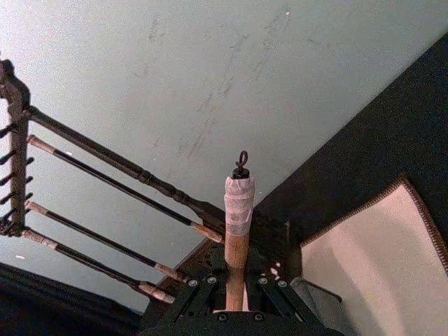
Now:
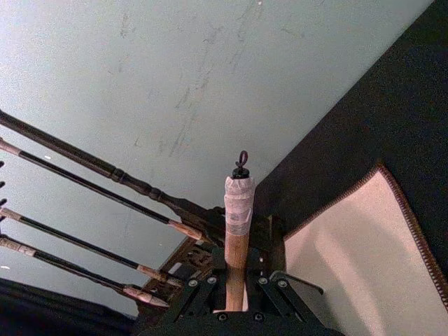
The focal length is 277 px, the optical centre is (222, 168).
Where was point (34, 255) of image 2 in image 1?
[56, 248]
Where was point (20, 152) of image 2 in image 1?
[55, 151]
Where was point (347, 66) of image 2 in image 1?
[371, 77]
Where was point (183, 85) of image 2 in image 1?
[207, 89]
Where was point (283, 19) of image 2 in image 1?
[309, 30]
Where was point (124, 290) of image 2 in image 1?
[140, 286]
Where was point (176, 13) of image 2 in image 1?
[205, 21]
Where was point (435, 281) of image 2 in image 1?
out of view
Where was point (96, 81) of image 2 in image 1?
[122, 83]
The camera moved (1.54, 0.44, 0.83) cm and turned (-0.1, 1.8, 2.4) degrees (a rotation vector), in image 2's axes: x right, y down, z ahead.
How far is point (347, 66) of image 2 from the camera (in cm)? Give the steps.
Match in image 1: (371, 77)
Lens distortion: small
Without the rotation = (371, 77) rotated by (0.1, -1.8, -2.4) degrees = (356, 72)
Disparity in x = 356 − 347 = 9 px, too small to triangulate
Depth ≈ 33.8 cm
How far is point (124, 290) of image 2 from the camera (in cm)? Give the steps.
Match in image 1: (140, 286)
Lens distortion: small
Without the rotation = (140, 286) rotated by (0.1, -1.8, -2.4) degrees = (136, 290)
Disparity in x = 136 − 124 = 12 px
Pixels from centre = 136 − 222 = -86 px
Depth = (focal length × move right − pixels from centre × move ahead) ÷ disparity = (277 × 1.54 − (-86) × 0.83) ÷ 12 = (426.58 − (-71.38)) ÷ 12 = 497.96 ÷ 12 = 41.5 cm
